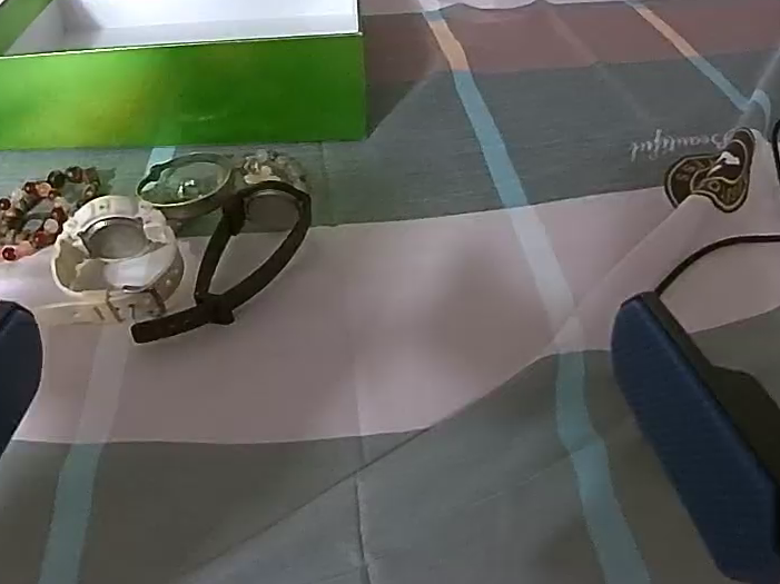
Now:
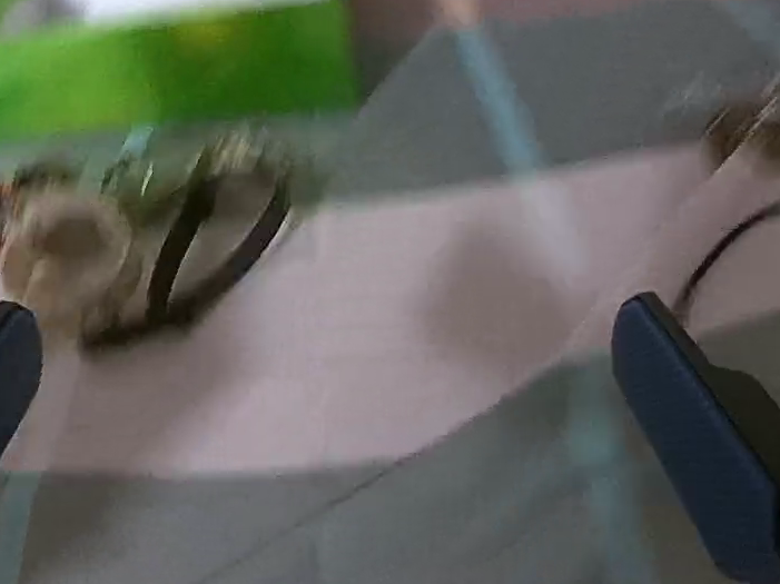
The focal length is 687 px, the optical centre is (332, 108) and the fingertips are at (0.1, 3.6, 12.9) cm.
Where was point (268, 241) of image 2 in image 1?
[294, 251]
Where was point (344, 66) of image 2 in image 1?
[357, 99]
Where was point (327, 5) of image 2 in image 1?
[344, 43]
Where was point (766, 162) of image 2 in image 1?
[718, 204]
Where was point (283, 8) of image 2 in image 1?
[303, 43]
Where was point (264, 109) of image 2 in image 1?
[279, 133]
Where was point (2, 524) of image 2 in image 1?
[66, 490]
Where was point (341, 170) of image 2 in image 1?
[353, 192]
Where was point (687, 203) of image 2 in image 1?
[649, 235]
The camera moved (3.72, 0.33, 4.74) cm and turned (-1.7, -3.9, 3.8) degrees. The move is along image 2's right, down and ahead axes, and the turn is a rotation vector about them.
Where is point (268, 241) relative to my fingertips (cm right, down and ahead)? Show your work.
Same point in image 1: (294, 251)
Lens distortion: small
Corrected for the turn = (294, 251) rotated by (1.7, 3.9, -3.8) degrees = (350, 230)
Disparity in x = 350 - 268 = 82 px
Pixels from centre = 350 - 332 = 18 px
Depth = (focal length * move right - pixels from centre * move ahead) / disparity = (687 * 3.72 - 18 * 4.74) / 82 = (2555.64 - 85.32) / 82 = 2470.32 / 82 = 30.1 cm
Right of the camera = (x - centre x) * depth / focal length = (268 - 332) * 30.1 / 687 = -2.8 cm
Down from the camera = (y - centre y) * depth / focal length = (241 - 108) * 30.1 / 687 = 5.8 cm
From the fingertips = (right, down, depth) - fingertips = (-2.8, 5.8, 30.1) - (0.1, 3.6, 12.9) = (-2.9, 2.2, 17.2) cm
Would the fingertips close on that exact spot? no
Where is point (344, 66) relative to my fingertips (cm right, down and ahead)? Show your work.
Same point in image 1: (357, 99)
Lens distortion: small
Corrected for the turn = (357, 99) rotated by (1.7, 3.9, -3.8) degrees = (403, 75)
Disparity in x = 403 - 344 = 59 px
Pixels from centre = 403 - 332 = 71 px
Depth = (focal length * move right - pixels from centre * move ahead) / disparity = (687 * 3.72 - 71 * 4.74) / 59 = (2555.64 - 336.54) / 59 = 2219.1 / 59 = 37.6 cm
Right of the camera = (x - centre x) * depth / focal length = (344 - 332) * 37.6 / 687 = 0.7 cm
Down from the camera = (y - centre y) * depth / focal length = (66 - 108) * 37.6 / 687 = -2.3 cm
From the fingertips = (right, down, depth) - fingertips = (0.7, -2.3, 37.6) - (0.1, 3.6, 12.9) = (0.6, -5.9, 24.7) cm
Would the fingertips close on that exact spot? no
